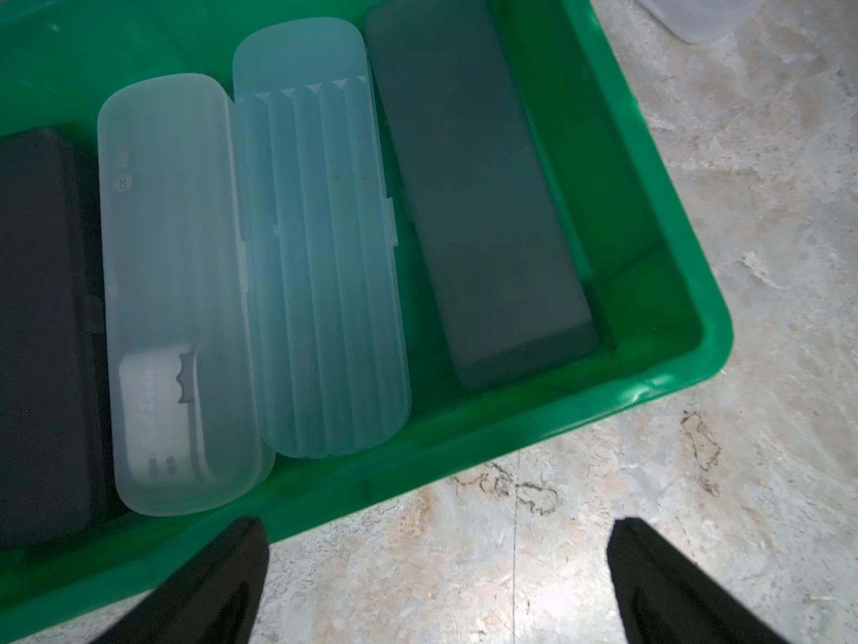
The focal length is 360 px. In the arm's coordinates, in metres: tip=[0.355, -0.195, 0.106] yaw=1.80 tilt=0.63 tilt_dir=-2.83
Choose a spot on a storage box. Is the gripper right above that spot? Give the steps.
Storage box: at (655, 387)
Where the gripper would land: (445, 490)
Gap right in the image ≈ 0.077 m
Gap up in the image ≈ 0.035 m
Image right, in the arm's axes = (cos(yaw), sin(yaw)) = (cos(1.80), sin(1.80)) = (-0.227, 0.974)
Image up, in the arm's axes = (-sin(yaw), cos(yaw)) = (-0.974, -0.227)
Move = gap right × image right + gap up × image up = 0.077 × (-0.227, 0.974) + 0.035 × (-0.974, -0.227) = (-0.052, 0.067) m
Goal = tip + move = (0.355, -0.195) + (-0.052, 0.067) = (0.303, -0.128) m
Distance to move = √((-0.052)² + 0.067²) = 0.085 m
Lined up (within 0.02 m)? 0.085 ≥ 0.02, so no
